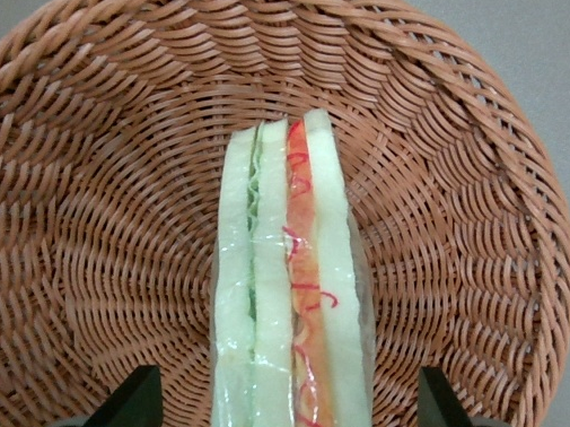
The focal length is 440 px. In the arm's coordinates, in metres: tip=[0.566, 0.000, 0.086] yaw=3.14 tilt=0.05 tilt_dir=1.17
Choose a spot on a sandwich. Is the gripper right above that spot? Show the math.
Sandwich: pixel (289, 317)
Where the gripper would land: (293, 373)
Error right in the picture ≈ 0.001 m
Error up in the picture ≈ 0.027 m
Picture right, in the arm's axes = (cos(yaw), sin(yaw)) = (cos(3.14), sin(3.14)) = (-1.000, 0.002)
Picture up, in the arm's axes = (-sin(yaw), cos(yaw)) = (-0.002, -1.000)
Move = error right × picture right + error up × picture up = 0.001 × (-1.000, 0.002) + 0.027 × (-0.002, -1.000) = (-0.001, -0.027) m
Target = tip + move = (0.566, 0.000) + (-0.001, -0.027) = (0.565, -0.027) m
Distance to move = √((-0.001)² + (-0.027)²) = 0.027 m
Lined up (within 0.02 m)? 0.027 ≥ 0.02, so no
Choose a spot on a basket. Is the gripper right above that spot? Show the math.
Basket: pixel (97, 240)
Where the gripper would land: (293, 373)
Error right in the picture ≈ -0.108 m
Error up in the picture ≈ 0.035 m
Picture right, in the arm's axes = (cos(yaw), sin(yaw)) = (cos(3.14), sin(3.14)) = (-1.000, 0.002)
Picture up, in the arm's axes = (-sin(yaw), cos(yaw)) = (-0.002, -1.000)
Move = error right × picture right + error up × picture up = -0.108 × (-1.000, 0.002) + 0.035 × (-0.002, -1.000) = (0.108, -0.035) m
Target = tip + move = (0.566, 0.000) + (0.108, -0.035) = (0.674, -0.035) m
Distance to move = √(0.108² + (-0.035)²) = 0.114 m
Lined up (within 0.02 m)? 0.114 ≥ 0.02, so no
